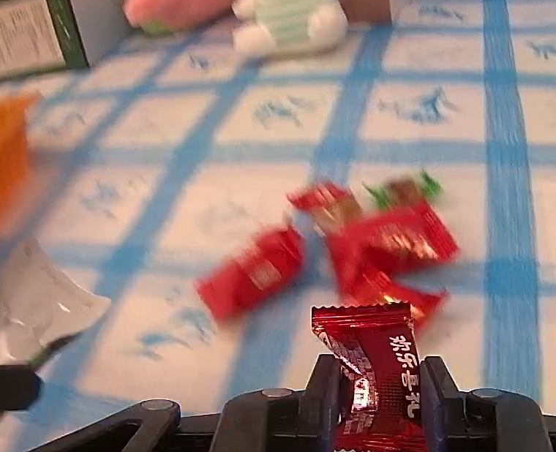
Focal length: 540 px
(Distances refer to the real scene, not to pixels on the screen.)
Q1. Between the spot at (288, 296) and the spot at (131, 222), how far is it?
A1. 14.3 cm

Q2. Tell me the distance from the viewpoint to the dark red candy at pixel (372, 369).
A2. 13.8 cm

